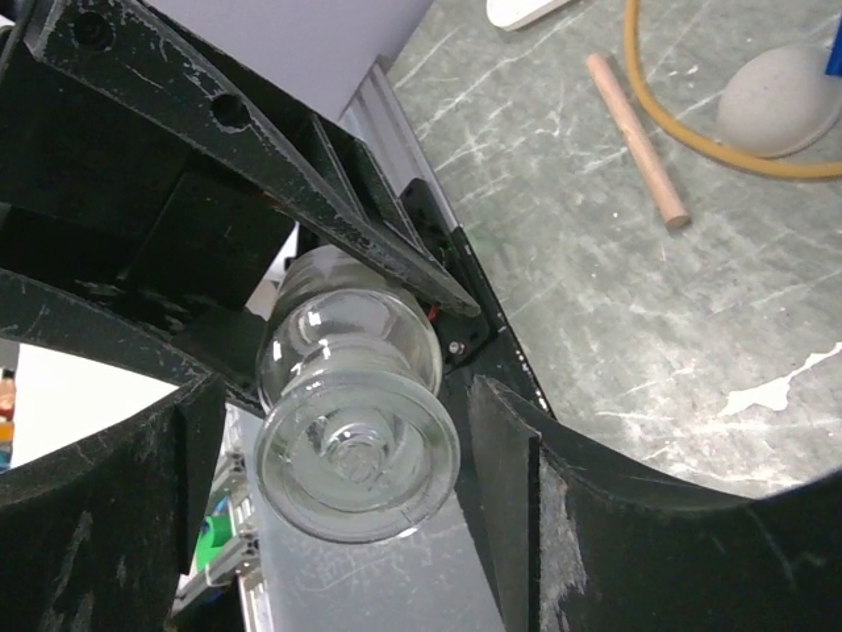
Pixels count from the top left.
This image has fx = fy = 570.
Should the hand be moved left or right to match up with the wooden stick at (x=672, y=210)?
right
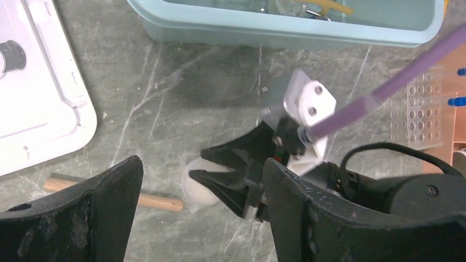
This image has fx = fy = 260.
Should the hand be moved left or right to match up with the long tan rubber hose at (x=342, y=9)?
right
